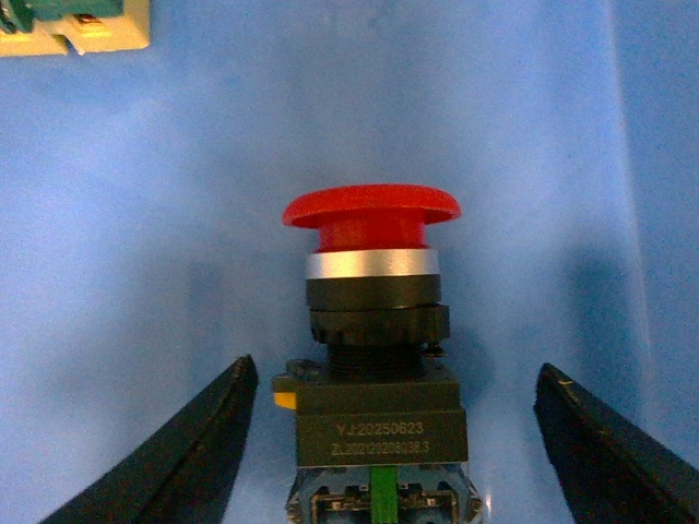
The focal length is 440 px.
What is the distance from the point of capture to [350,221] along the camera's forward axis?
0.084m

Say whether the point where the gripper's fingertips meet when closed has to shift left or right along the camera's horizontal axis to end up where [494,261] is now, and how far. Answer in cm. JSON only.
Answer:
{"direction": "right", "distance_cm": 3.0}

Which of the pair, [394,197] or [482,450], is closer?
[394,197]

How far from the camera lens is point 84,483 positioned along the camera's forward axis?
0.364ft

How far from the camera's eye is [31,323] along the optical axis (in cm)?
11.5

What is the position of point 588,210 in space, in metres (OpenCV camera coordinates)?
(0.065, -0.016, 0.118)

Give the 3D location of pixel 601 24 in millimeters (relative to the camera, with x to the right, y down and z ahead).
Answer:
(72, -69, 123)

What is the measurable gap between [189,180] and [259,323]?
44mm

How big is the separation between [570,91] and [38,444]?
0.172 metres

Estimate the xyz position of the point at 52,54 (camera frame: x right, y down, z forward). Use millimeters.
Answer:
(-84, -61, 122)

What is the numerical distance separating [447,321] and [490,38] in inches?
3.42

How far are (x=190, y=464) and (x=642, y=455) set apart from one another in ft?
0.243

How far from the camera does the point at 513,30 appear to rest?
12.3 centimetres

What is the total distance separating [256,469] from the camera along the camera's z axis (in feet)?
0.364

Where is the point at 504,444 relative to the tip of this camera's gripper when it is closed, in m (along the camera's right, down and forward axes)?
(0.031, 0.024, 0.010)

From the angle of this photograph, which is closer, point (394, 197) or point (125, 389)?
point (394, 197)

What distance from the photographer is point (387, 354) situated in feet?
0.275

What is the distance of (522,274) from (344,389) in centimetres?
6.3

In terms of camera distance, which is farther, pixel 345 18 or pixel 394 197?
pixel 345 18

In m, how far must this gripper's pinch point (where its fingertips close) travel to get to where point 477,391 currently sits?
0.029

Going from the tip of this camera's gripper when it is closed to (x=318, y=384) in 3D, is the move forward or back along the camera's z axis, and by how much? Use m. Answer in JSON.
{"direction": "back", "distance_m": 0.020}

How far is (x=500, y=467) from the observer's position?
0.111 meters

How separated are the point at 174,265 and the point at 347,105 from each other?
0.214ft

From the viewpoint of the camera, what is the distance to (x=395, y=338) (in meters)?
0.082

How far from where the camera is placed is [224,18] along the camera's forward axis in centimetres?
12.5
